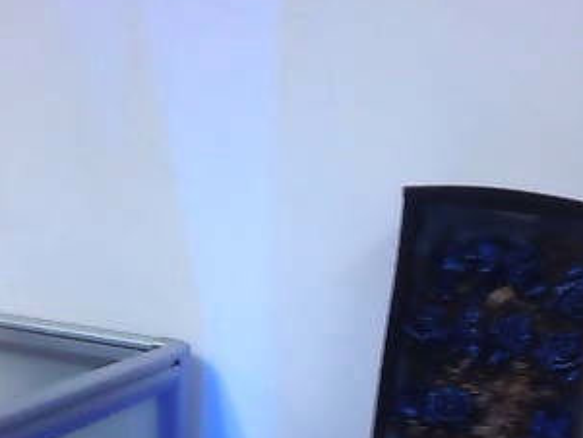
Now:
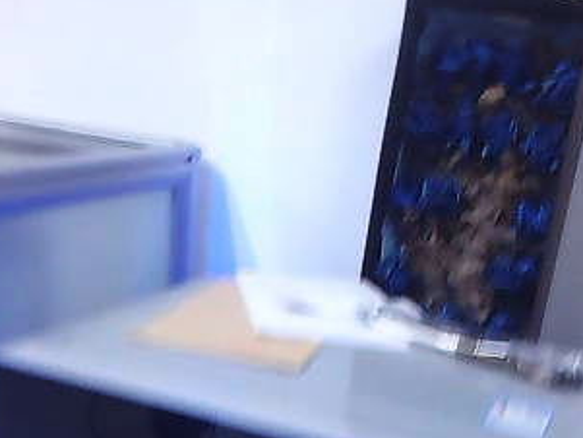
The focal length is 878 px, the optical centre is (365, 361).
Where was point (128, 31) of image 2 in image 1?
[113, 227]
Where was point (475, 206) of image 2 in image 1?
[487, 417]
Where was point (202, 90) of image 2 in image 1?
[191, 285]
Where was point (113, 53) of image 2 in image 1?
[97, 248]
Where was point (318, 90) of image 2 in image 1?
[313, 285]
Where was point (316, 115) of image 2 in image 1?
[312, 311]
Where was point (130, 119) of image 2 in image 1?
[116, 314]
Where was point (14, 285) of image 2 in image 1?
out of view
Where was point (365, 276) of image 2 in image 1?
out of view
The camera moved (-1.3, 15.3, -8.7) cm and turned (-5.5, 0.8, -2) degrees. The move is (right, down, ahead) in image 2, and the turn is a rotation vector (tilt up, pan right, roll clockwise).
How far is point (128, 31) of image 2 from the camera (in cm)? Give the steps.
In image 1: (113, 227)
Lens distortion: small
With the camera's turn undone = (113, 227) rotated by (5.5, -0.8, 2) degrees = (101, 129)
Parallax in y = 129 - 31 = 98 px
Pixels from centre = 129 - 361 = -232 px
Depth = (focal length * move down - pixels from centre * move ahead) / parallax = (878 * 15.3 - (-232) * (-8.7)) / 98 = (13433.4 - 2018.4) / 98 = 11415 / 98 = 116.5 cm
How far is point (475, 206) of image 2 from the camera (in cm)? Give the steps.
In image 1: (487, 417)
Lens distortion: small
With the camera's turn undone = (487, 417) rotated by (5.5, -0.8, 2) degrees = (474, 337)
Parallax in y = 337 - 206 = 131 px
Pixels from centre = 337 - 361 = -24 px
Depth = (focal length * move down - pixels from centre * move ahead) / parallax = (878 * 15.3 - (-24) * (-8.7)) / 131 = (13433.4 - 208.8) / 131 = 13224.6 / 131 = 101.0 cm
